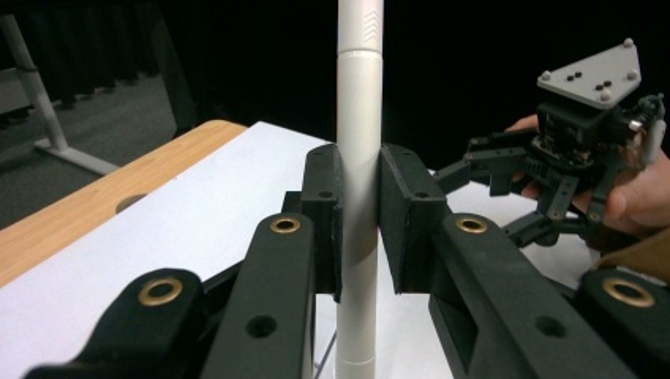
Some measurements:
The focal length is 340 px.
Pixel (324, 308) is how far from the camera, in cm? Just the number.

30.7

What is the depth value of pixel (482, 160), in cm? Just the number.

28.8

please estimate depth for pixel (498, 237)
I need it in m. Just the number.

0.071

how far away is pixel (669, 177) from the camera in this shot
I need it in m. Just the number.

0.253

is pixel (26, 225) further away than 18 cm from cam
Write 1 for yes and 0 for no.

1

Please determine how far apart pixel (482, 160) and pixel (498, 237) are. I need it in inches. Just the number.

9.3

